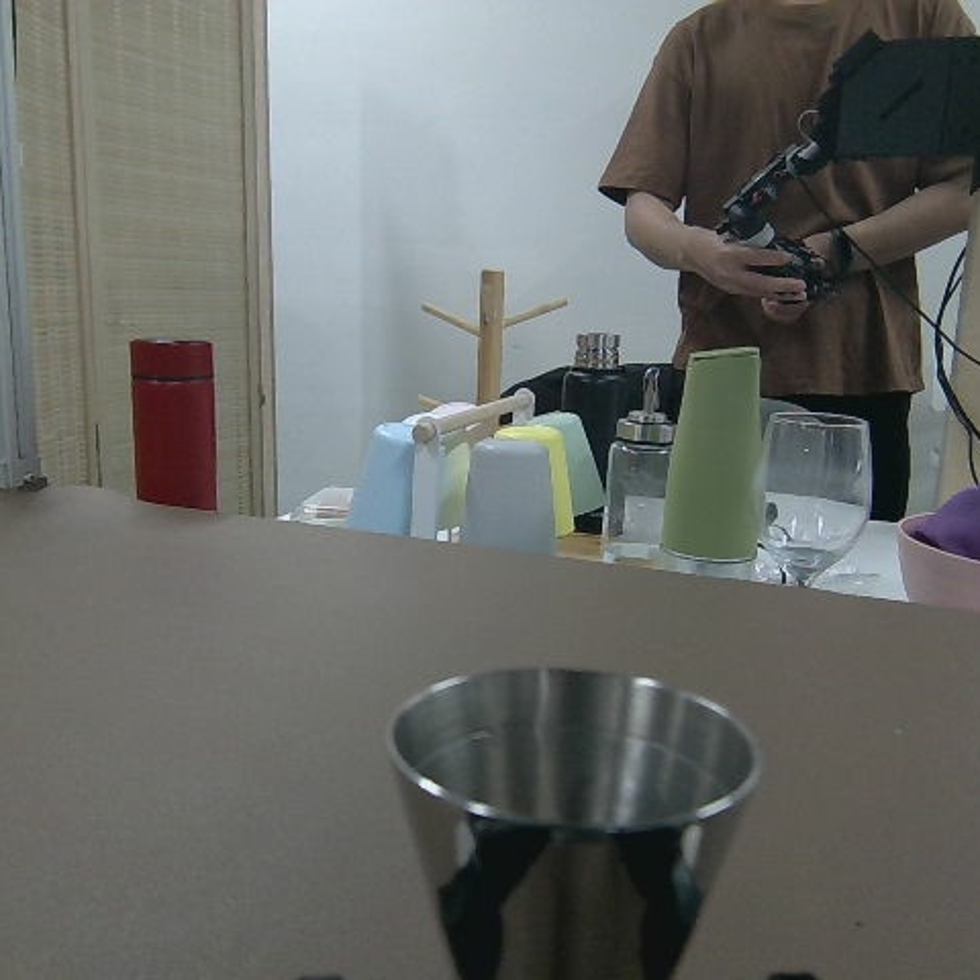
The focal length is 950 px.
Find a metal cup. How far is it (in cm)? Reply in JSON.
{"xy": [572, 797], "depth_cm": 14.4}
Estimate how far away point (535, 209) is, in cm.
245.2
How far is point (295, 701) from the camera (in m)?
0.398
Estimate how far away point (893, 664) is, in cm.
45.0
